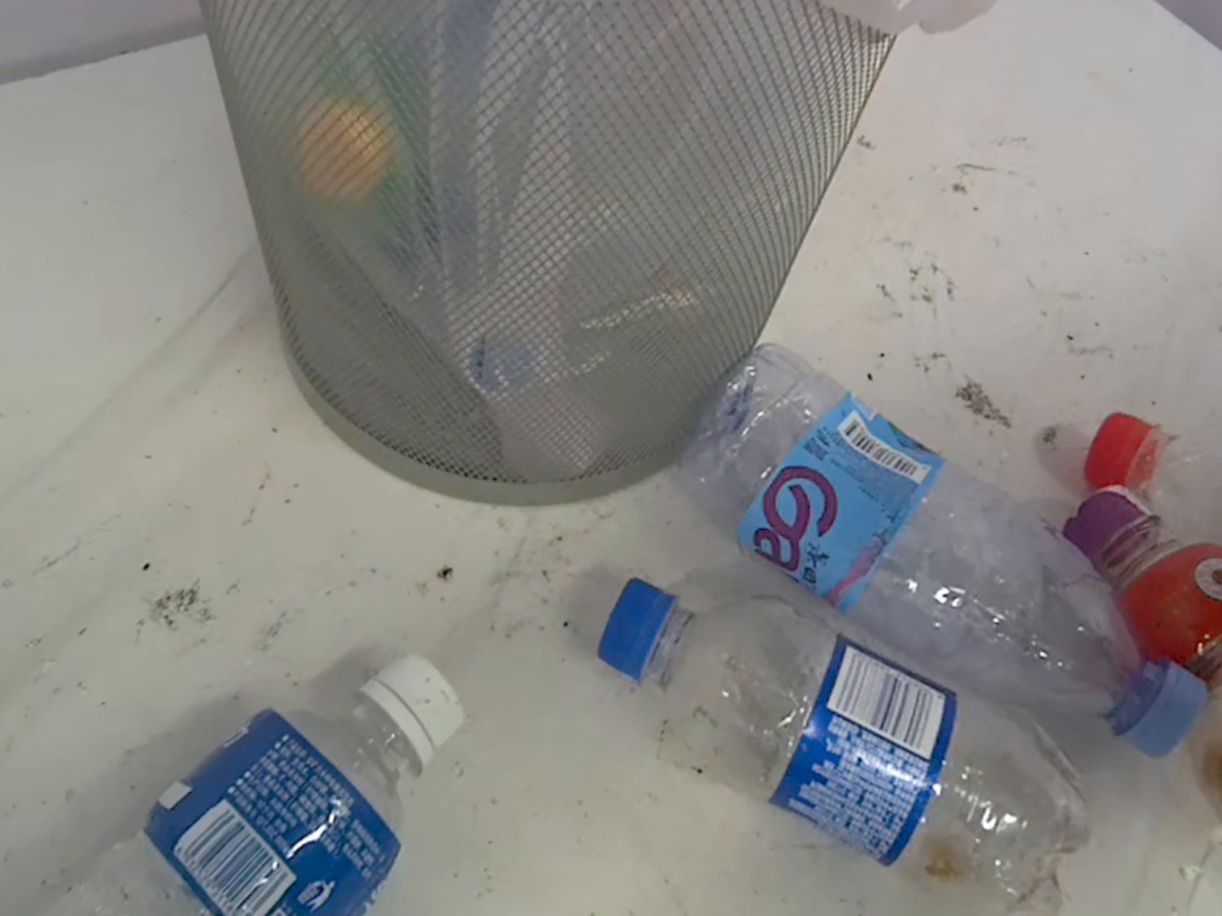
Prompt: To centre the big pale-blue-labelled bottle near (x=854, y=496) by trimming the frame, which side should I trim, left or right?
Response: Left

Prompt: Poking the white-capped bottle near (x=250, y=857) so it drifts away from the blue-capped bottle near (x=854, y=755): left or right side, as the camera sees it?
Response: Right

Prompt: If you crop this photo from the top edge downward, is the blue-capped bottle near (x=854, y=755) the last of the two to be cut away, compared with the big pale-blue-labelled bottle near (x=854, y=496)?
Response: Yes

